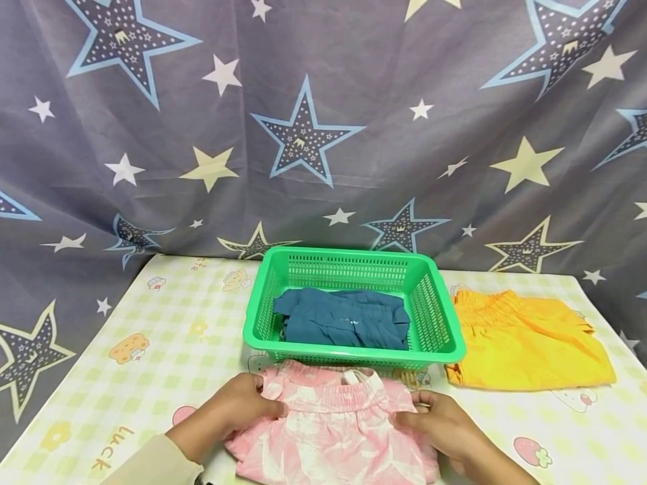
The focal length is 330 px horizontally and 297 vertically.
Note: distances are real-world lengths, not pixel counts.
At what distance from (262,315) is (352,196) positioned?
0.296 metres

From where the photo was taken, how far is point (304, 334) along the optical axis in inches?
21.77

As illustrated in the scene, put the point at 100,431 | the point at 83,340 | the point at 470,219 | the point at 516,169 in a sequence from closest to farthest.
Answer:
the point at 100,431 → the point at 83,340 → the point at 516,169 → the point at 470,219

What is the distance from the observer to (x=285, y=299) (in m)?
0.604

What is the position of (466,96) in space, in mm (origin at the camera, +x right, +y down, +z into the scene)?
(213, -243, 506)

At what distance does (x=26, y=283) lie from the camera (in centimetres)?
46.4

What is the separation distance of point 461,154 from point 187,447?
24.95 inches

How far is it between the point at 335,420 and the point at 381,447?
0.073 metres

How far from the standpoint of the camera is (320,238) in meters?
0.750

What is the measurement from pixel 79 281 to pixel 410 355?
59.1 cm

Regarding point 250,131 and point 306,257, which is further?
point 306,257

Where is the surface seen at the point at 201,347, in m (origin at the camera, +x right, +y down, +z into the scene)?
(-0.231, 0.220, 0.603)

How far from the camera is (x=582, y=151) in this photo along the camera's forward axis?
1.908 ft

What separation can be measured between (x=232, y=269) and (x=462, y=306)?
0.520 m

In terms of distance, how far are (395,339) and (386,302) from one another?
96 millimetres

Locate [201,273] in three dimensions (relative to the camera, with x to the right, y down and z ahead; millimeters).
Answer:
(-294, 83, 769)

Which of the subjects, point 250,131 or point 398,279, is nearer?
point 250,131

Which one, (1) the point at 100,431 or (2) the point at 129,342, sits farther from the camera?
(2) the point at 129,342

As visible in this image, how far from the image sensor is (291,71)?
0.488 m

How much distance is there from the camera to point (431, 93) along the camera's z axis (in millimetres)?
517

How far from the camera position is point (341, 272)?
28.75 inches

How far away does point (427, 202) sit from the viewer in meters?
0.735

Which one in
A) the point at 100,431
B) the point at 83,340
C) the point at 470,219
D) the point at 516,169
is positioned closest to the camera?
the point at 100,431
